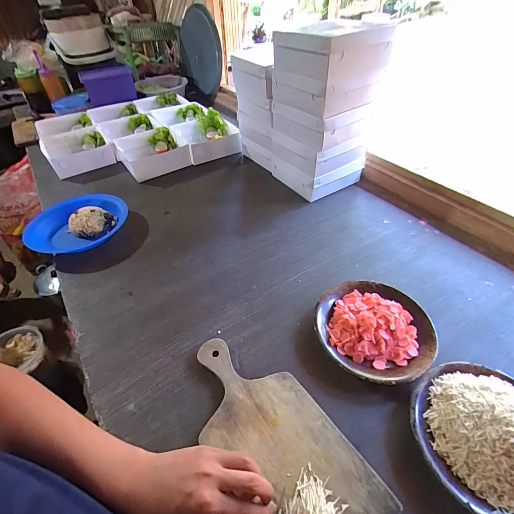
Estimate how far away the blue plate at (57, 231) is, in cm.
74.0
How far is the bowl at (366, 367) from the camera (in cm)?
49.8
